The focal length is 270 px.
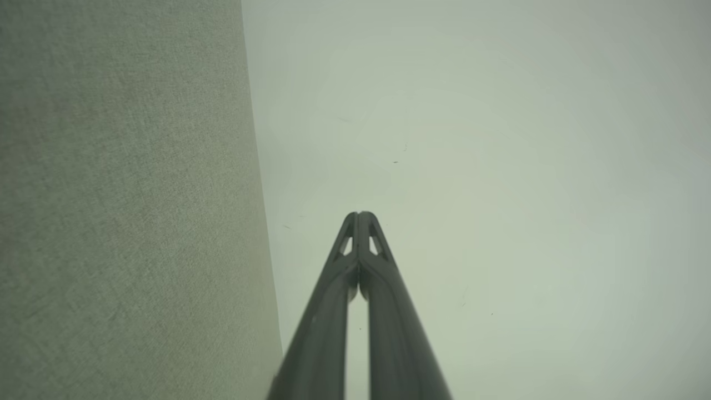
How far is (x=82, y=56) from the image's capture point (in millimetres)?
118

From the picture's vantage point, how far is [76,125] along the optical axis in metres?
0.119

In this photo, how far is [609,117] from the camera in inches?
17.59

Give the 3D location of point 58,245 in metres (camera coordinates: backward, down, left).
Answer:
(-0.117, 0.024, 0.133)

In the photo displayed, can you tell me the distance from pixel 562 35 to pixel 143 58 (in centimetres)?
54.7

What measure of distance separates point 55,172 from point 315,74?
0.431 metres

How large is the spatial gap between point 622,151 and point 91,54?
70.8cm

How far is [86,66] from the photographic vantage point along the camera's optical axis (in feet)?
0.395

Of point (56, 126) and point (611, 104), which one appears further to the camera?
point (611, 104)

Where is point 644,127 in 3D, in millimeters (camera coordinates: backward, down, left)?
(-443, -113, -510)

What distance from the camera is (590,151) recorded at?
1.577 feet

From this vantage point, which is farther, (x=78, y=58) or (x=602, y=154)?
(x=602, y=154)

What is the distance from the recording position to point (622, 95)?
16.81 inches

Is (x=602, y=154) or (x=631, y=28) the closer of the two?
(x=631, y=28)

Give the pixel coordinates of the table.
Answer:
(319,174)

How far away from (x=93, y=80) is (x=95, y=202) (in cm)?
5.9

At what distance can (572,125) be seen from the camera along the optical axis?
18.39 inches

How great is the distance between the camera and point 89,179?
12.6cm
